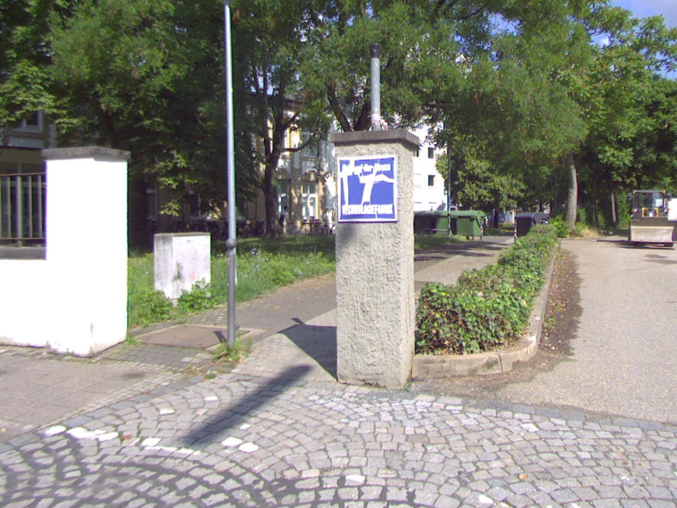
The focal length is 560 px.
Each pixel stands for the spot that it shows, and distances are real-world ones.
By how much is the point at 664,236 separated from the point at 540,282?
17384mm

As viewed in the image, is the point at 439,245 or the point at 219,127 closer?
the point at 219,127

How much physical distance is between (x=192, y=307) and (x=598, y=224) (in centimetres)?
3230

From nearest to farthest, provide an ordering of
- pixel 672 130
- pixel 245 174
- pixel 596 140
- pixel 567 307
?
pixel 567 307 < pixel 245 174 < pixel 596 140 < pixel 672 130

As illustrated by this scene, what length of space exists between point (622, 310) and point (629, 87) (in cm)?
2252

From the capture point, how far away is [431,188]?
208ft

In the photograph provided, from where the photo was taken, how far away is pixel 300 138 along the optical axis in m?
33.1

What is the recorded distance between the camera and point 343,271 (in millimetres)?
4561

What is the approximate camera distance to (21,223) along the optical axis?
6.06 meters

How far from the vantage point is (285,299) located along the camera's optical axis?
829 cm

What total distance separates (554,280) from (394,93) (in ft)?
14.7

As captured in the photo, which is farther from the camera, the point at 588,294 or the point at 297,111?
the point at 297,111

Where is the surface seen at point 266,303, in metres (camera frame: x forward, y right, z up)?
(7.99, -0.99, -0.65)

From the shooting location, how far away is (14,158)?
22.0 metres

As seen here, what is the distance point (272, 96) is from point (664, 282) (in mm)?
8856

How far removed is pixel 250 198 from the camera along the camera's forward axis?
661 inches

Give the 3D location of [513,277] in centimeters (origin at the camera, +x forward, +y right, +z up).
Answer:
(629, 198, -25)

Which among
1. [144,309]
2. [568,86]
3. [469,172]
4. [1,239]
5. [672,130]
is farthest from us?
[469,172]

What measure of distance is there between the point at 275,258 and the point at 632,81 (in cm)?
2331

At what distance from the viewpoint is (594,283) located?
33.8 ft

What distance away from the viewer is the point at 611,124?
3176 cm

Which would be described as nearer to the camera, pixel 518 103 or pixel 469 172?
pixel 518 103

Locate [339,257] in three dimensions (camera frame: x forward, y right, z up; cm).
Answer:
(458, 1, -2)
